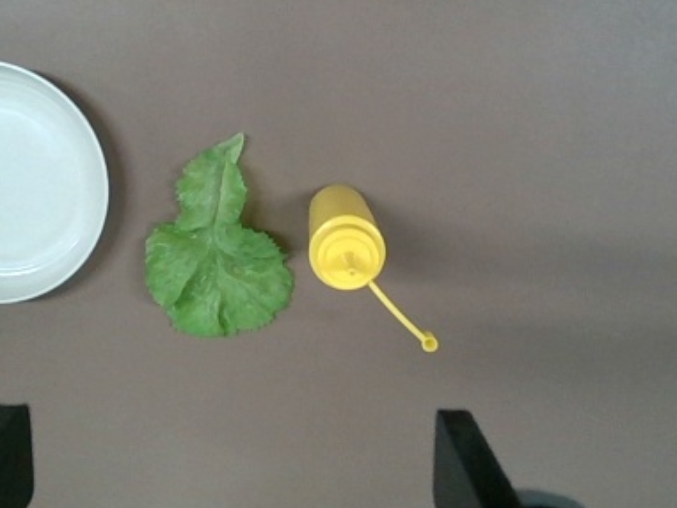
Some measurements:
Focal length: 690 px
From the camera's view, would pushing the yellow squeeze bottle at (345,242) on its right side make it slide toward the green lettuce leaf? Yes.
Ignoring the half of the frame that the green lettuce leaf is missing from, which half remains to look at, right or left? Left.
